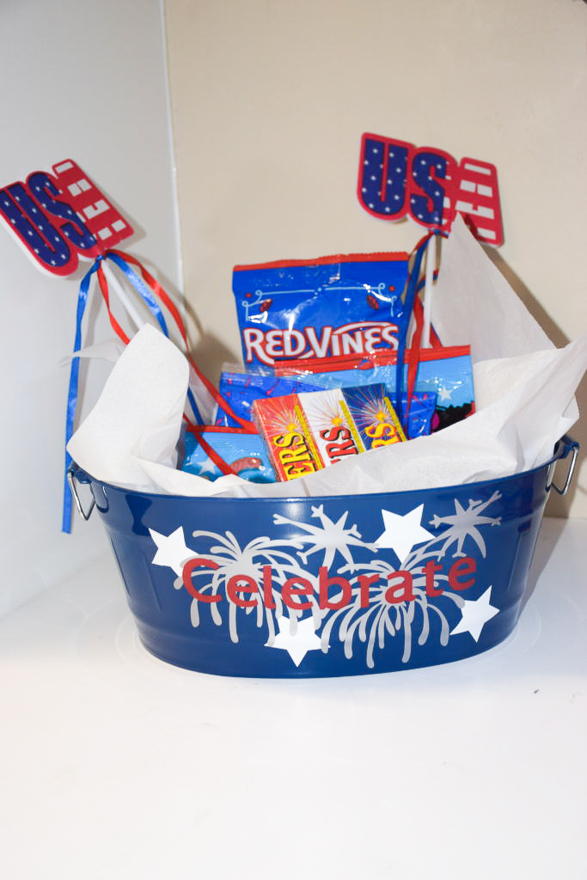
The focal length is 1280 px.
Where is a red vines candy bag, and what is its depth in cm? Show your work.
Position in the image: (321, 306)
Edge pixels: (240, 319), (401, 294)
Apparent span = √((401 − 240)² + (319 − 294)²) = 163 px
Real span ≈ 14.0 cm
Distance = focal length × real span / apparent span = 1280 × 14.0 / 163 = 109.9 cm
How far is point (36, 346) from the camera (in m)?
1.036
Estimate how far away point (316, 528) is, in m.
0.865
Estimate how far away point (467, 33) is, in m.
1.120
